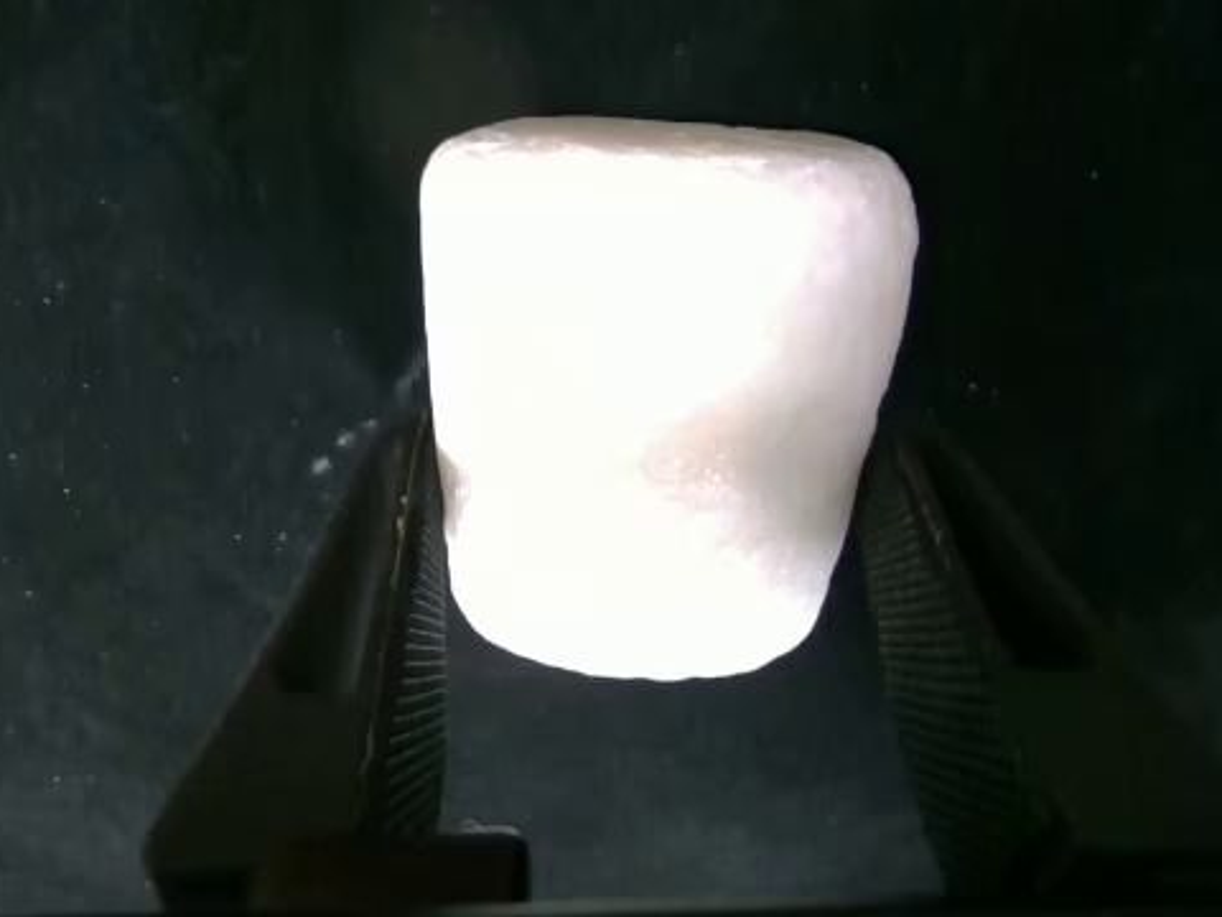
The estimated width of the white soap bar at 670,263 is 2.4 inches.
